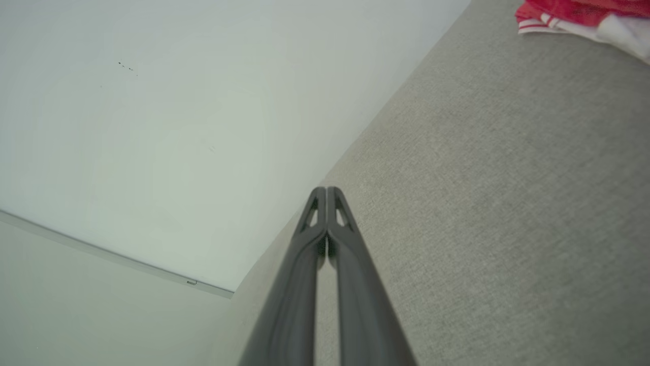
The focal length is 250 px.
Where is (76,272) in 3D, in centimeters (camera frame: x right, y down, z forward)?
(-89.5, 33.3, 86.1)

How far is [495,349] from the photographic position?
5.44 inches

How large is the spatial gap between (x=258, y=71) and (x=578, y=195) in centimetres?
59.3

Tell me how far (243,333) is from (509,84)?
54.3 cm

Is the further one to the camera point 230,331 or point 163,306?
point 163,306

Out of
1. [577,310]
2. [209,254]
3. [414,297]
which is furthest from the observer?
[209,254]

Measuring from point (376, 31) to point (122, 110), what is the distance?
65.7 cm

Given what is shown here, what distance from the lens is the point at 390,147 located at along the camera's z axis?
0.325 metres

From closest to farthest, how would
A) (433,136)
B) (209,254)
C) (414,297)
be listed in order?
1. (414,297)
2. (433,136)
3. (209,254)

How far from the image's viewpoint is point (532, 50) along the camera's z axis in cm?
20.7

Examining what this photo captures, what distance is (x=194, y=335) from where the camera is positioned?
95.6 centimetres

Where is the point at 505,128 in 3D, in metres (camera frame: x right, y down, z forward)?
(0.145, -0.041, 0.195)

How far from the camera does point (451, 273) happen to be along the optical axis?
0.178 metres

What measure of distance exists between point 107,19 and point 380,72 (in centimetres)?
61.2

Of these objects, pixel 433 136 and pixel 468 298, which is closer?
pixel 468 298

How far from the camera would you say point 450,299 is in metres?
0.170

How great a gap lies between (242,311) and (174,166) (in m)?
0.458

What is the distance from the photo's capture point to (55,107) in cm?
61.1

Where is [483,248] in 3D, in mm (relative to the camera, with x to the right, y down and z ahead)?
(109, 47, 168)

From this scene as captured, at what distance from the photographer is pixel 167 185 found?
76.3cm

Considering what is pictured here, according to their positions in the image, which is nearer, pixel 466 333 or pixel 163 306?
pixel 466 333

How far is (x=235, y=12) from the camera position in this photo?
0.513 metres

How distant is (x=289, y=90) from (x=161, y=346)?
99.4cm
